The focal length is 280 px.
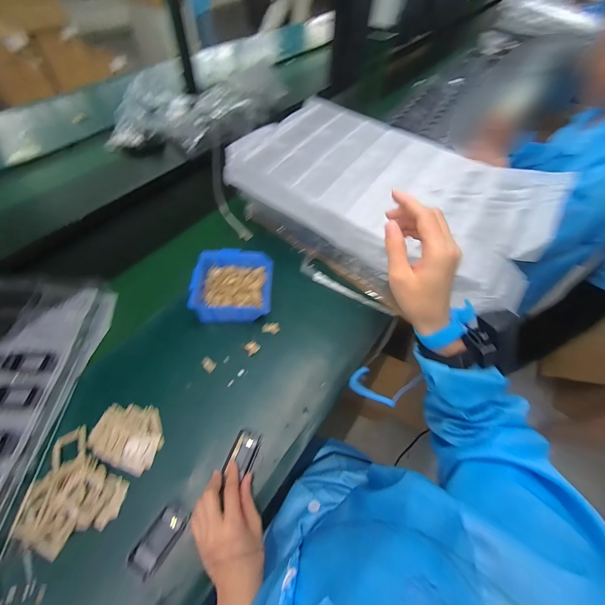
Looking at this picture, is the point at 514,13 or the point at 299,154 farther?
the point at 514,13

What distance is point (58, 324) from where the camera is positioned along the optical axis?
0.494 metres

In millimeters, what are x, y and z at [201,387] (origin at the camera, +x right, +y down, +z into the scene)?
(-167, 140, 459)

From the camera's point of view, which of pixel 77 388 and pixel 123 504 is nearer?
pixel 123 504

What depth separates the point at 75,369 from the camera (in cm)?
46.0

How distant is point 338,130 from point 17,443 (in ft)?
2.469

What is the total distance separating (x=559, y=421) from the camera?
3.622 ft

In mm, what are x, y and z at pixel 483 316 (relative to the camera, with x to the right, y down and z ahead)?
(196, 16, 302)

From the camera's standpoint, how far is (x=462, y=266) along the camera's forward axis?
446 mm

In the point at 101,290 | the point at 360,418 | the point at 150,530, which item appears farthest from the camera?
the point at 360,418

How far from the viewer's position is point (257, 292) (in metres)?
0.538

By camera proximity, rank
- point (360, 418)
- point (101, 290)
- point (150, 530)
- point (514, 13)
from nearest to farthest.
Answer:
1. point (150, 530)
2. point (101, 290)
3. point (360, 418)
4. point (514, 13)

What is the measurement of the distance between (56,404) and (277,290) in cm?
39.6

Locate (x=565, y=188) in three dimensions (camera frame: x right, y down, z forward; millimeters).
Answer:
(458, -198, 485)

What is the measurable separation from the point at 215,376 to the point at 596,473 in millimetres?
1387

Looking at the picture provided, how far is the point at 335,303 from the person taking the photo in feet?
1.841

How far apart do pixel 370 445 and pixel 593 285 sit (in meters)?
0.991

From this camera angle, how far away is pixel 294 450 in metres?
0.422

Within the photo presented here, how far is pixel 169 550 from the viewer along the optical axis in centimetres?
35.1

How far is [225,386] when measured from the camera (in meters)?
0.463

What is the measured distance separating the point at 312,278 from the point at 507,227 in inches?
13.98

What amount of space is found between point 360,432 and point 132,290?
3.188 feet
